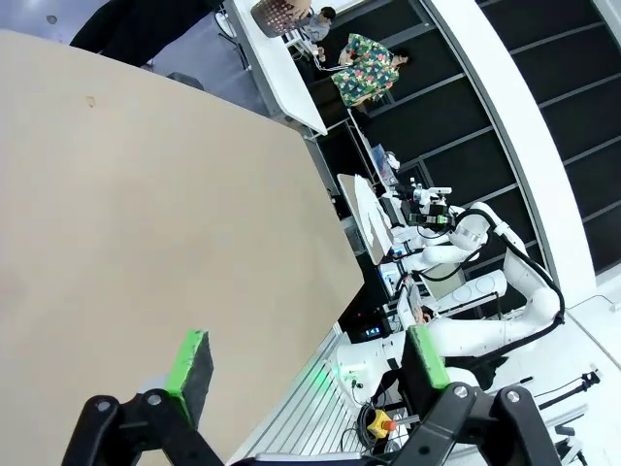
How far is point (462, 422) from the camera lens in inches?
3.37

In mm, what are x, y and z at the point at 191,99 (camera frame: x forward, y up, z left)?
(629, 275, 231)

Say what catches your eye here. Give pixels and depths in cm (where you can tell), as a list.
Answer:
- basket [276, 13]
- beige tabletop [146, 222]: 41.5 cm

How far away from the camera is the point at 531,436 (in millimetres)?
73

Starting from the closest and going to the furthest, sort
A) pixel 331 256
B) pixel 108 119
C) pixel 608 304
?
pixel 108 119 < pixel 331 256 < pixel 608 304

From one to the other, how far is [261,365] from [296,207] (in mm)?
488

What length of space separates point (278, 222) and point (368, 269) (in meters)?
1.386

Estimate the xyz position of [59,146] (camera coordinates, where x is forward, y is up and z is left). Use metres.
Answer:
(0.319, 0.106, 0.283)

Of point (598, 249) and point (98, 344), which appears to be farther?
point (598, 249)

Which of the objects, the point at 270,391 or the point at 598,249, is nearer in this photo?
the point at 270,391

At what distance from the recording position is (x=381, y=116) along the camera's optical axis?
16.215ft

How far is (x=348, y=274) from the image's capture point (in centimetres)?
110.1

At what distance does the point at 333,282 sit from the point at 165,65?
83.31 inches

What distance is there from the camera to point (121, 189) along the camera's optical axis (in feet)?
1.292

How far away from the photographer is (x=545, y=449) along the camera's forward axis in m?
0.067

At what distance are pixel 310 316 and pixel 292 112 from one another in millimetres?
864

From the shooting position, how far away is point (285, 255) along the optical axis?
2.450 feet

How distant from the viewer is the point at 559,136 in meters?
3.779
